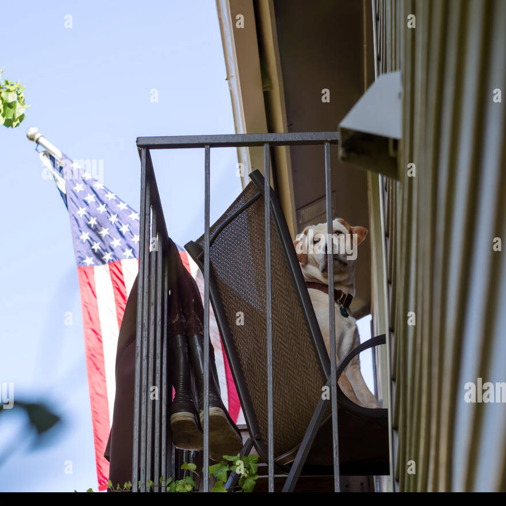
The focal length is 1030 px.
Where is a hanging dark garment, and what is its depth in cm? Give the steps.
Position in the image: (178, 375)
Opposite edges: (128, 479), (175, 246)
Size in the image = √((175 - 128)² + (479 - 246)²) = 238 px
True size ≈ 68.5 cm
Depth = focal length · true size / size in the image = 1030 · 68.5 / 238 = 296.4 cm
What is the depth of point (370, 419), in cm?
257.9
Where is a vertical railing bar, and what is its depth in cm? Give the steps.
Position in the image: (270, 345)
Opposite edges: (267, 143), (270, 491)
Size in the image = √((270 - 267)² + (491 - 143)²) = 348 px
True size ≈ 82.2 cm
Depth = focal length · true size / size in the image = 1030 · 82.2 / 348 = 243.3 cm
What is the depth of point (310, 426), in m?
2.548
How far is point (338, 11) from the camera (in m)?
4.376
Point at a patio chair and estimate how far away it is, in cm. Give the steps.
Position in the image: (288, 348)
Opposite edges: (227, 210), (341, 473)
Size in the image = √((341 - 227)² + (473 - 210)²) = 287 px
True size ≈ 74.0 cm
Depth = focal length · true size / size in the image = 1030 · 74.0 / 287 = 265.6 cm
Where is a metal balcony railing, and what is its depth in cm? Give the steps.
Position in the image: (155, 305)
Opposite edges: (162, 489), (232, 135)
Size in the image = √((232 - 162)² + (489 - 135)²) = 361 px
True size ≈ 93.1 cm
Depth = focal length · true size / size in the image = 1030 · 93.1 / 361 = 265.6 cm
